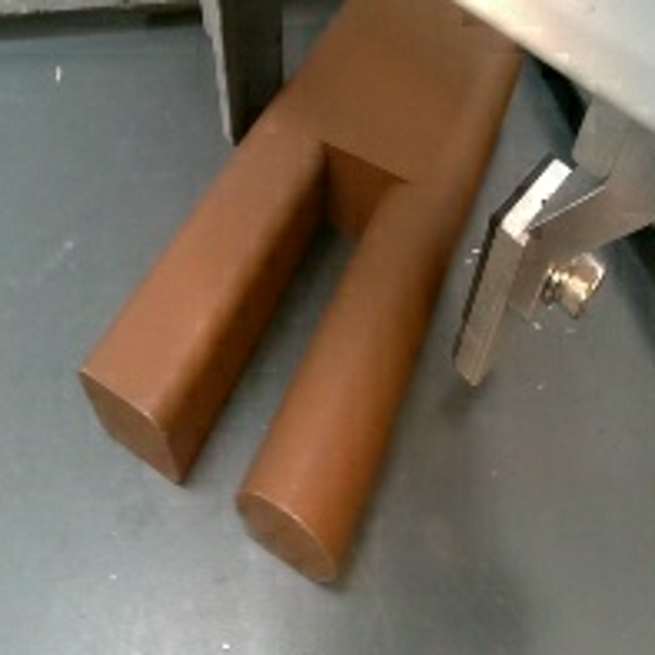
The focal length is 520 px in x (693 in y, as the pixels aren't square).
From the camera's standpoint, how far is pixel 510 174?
0.178m

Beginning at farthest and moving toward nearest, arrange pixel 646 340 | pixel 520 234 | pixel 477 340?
pixel 646 340 > pixel 477 340 > pixel 520 234

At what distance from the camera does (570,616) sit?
113 mm

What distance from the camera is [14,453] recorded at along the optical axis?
12.4cm

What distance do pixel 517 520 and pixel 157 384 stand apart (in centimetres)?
8.5

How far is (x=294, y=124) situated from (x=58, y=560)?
0.102 meters

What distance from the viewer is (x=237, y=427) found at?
0.427ft

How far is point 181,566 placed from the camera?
114 millimetres

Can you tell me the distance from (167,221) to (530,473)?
0.383 ft

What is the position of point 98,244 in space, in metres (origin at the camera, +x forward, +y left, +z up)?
(0.156, 0.069, 0.019)

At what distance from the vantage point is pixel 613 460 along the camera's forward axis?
13.0 cm

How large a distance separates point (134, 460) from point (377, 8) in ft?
0.439

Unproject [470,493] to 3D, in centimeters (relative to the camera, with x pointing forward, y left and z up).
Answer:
(12.5, -3.4, -3.0)

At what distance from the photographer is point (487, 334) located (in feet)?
0.401

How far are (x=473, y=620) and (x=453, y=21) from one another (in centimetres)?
14.3

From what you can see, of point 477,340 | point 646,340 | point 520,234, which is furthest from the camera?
point 646,340

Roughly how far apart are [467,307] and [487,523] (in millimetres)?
38

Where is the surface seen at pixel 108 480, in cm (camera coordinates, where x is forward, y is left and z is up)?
(12.2, 5.2, -2.7)

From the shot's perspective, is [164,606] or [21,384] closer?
[164,606]

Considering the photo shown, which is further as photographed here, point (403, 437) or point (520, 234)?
point (403, 437)

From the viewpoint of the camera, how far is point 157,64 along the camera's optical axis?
0.199 m

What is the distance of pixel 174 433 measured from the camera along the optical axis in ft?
0.362

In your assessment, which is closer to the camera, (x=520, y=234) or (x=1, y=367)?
(x=520, y=234)
